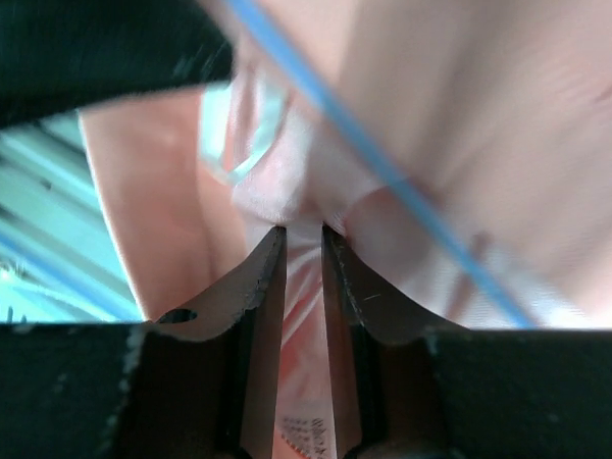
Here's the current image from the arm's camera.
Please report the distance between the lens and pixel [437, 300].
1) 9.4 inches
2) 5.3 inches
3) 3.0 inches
2)
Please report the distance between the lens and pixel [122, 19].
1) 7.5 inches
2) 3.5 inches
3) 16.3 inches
2)
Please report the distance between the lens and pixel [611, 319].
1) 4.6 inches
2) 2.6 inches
1)
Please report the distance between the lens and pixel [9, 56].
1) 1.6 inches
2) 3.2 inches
2)
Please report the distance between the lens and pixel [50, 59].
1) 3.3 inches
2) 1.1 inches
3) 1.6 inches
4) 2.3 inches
1)
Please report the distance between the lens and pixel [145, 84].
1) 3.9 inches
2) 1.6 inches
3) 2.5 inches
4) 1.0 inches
1)
